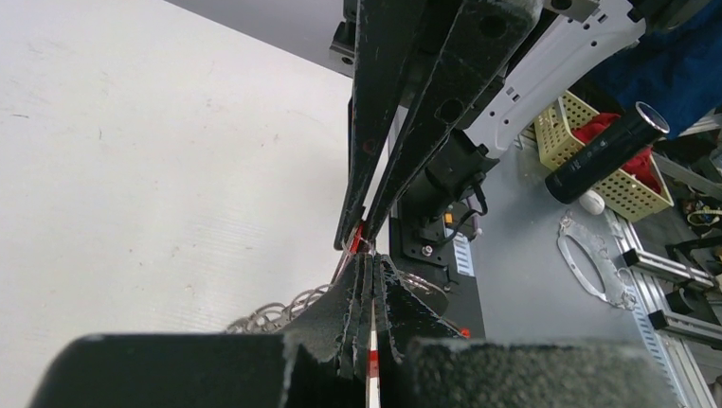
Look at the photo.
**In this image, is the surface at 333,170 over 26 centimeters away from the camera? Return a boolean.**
true

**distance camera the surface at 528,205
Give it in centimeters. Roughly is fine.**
73

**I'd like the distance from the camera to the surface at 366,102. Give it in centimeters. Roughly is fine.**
15

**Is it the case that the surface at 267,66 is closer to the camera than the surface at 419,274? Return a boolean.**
false

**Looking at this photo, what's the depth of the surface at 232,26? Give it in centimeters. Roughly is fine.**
69

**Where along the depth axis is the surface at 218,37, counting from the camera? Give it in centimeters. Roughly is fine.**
63

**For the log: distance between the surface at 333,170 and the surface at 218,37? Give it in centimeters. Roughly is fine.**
28

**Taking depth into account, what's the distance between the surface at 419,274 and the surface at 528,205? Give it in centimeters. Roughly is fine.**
32

